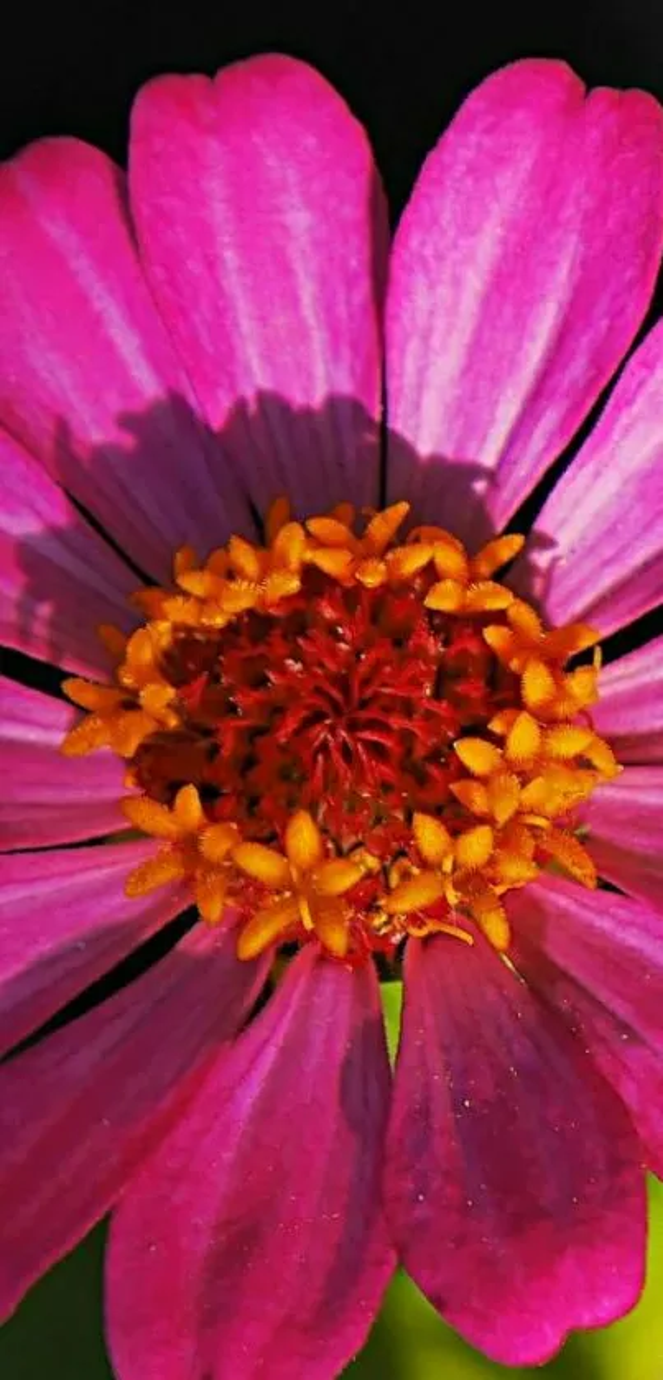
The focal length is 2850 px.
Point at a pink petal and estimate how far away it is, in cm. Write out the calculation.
Pixel: (268, 270)
Endpoints: (226, 69), (318, 510)
Apparent size = √((318 - 226)² + (510 - 69)²) = 450 px
Real size ≈ 2.1 cm
Distance = focal length × real size / apparent size = 2850 × 2.1 / 450 = 13.3 cm
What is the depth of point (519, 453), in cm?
13.3
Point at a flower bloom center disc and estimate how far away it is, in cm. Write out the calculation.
Pixel: (349, 732)
Endpoints: (68, 693), (616, 772)
Apparent size = √((616 - 68)² + (772 - 693)²) = 554 px
Real size ≈ 2.4 cm
Distance = focal length × real size / apparent size = 2850 × 2.4 / 554 = 12.3 cm
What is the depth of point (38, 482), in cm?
13.1
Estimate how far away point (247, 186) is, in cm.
13.1
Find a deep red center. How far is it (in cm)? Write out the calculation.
Pixel: (324, 713)
Endpoints: (137, 755), (509, 676)
Apparent size = √((509 - 137)² + (755 - 676)²) = 380 px
Real size ≈ 1.7 cm
Distance = focal length × real size / apparent size = 2850 × 1.7 / 380 = 12.8 cm
